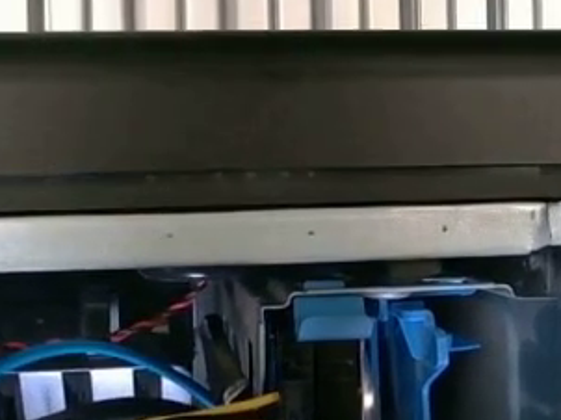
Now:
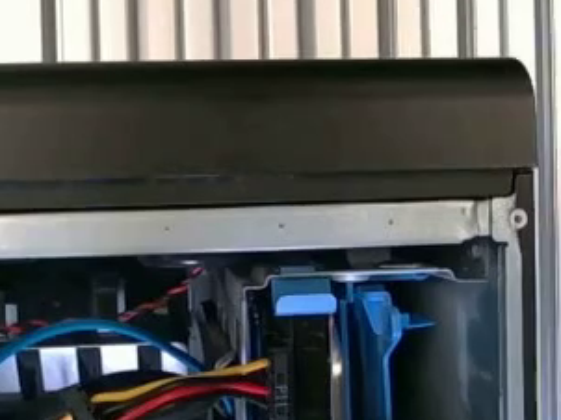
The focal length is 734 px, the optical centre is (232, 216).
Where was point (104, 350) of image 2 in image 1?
[95, 374]
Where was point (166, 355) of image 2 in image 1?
[166, 381]
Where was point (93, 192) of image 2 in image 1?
[81, 191]
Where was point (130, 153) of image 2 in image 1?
[128, 143]
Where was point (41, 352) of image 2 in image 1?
[21, 376]
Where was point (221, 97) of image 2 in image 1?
[240, 75]
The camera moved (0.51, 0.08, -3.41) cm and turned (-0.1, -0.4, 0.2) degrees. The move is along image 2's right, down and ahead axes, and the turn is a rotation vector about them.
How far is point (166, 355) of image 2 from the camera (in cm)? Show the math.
In image 1: (166, 381)
Lens distortion: small
With the camera's turn undone = (166, 381) rotated by (0.1, 0.4, -0.2) degrees = (172, 380)
Shift in y = 380 - 355 = 25 px
Pixels from centre = 380 - 216 = 164 px
Depth = (focal length * move down - pixels from centre * move ahead) / shift = (734 * 0.08 - 164 * (-3.41)) / 25 = (58.72 - (-559.24)) / 25 = 617.96 / 25 = 24.7 cm
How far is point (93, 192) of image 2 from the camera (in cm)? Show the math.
In image 1: (81, 191)
Lens distortion: small
With the camera's turn undone = (81, 191) rotated by (0.1, 0.4, -0.2) degrees = (86, 190)
Shift in x = 86 - 93 = -7 px, too small to triangulate
Depth ~ 17.8 cm
